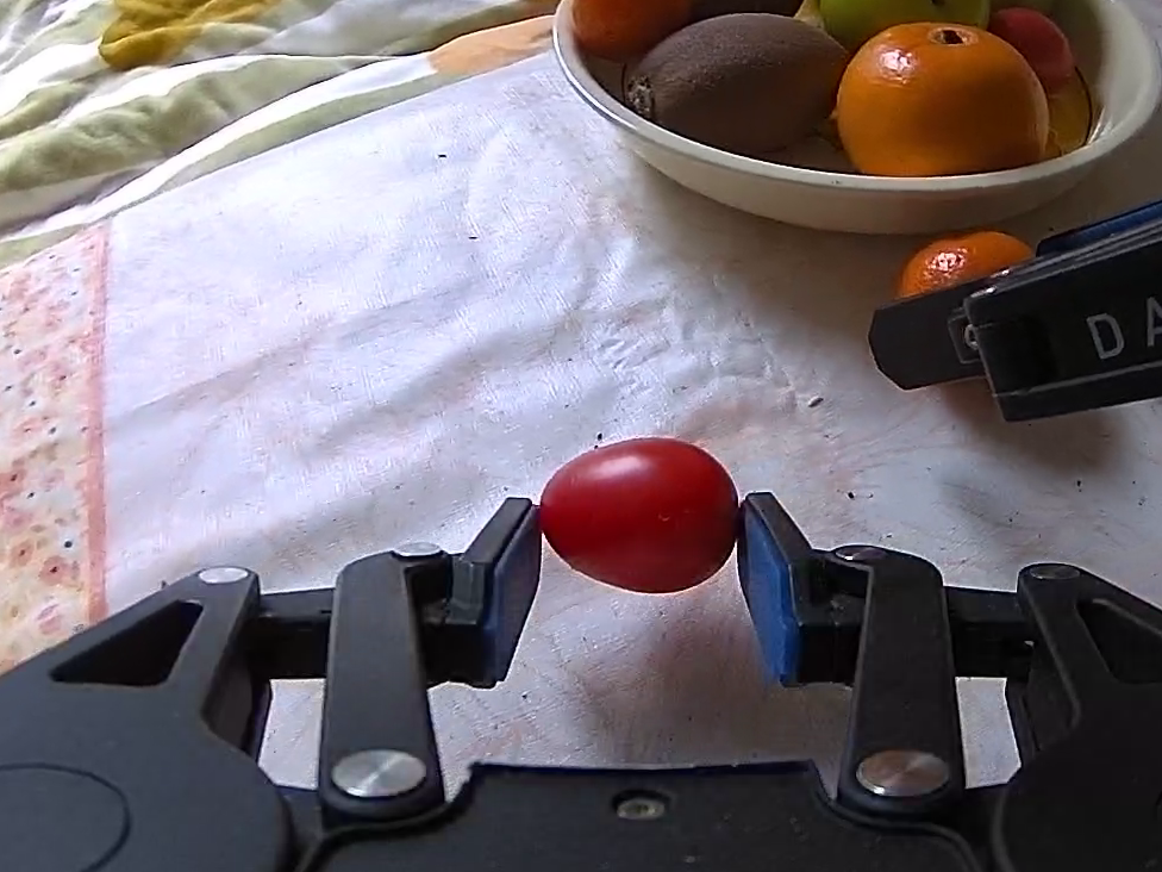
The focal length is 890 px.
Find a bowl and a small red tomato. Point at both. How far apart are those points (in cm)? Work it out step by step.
Bowl: pixel (804, 186), depth ≈ 21.1 cm
Small red tomato: pixel (644, 514), depth ≈ 14.1 cm
Difference across the image ≈ 7.4 cm
Depth difference = 21.1 - 14.1 = 7.0 cm
Straight-line distance = √(difference across the image² + depth difference²) = √(7.4² + 7.0²) = 10.2 cm
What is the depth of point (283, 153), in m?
0.310
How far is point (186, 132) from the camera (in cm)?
67.3
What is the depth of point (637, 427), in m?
0.207
